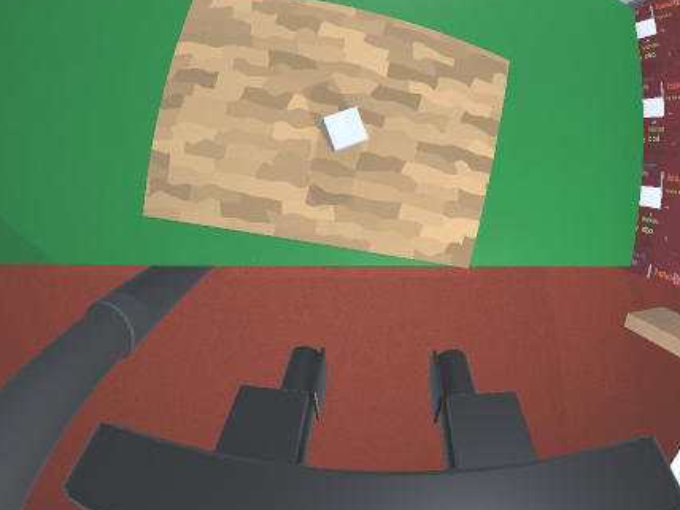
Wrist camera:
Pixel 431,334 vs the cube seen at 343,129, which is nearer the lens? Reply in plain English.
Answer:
The cube seen at 343,129 is nearer the lens.
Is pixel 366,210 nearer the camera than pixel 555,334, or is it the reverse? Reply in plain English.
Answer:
Going with pixel 366,210.
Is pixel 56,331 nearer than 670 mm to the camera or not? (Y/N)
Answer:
N.
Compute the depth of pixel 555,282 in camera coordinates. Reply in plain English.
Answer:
I'd say 1266 mm.
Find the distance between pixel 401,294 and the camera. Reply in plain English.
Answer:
Maybe 1207 mm.
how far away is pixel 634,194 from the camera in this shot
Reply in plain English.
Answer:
434 mm.
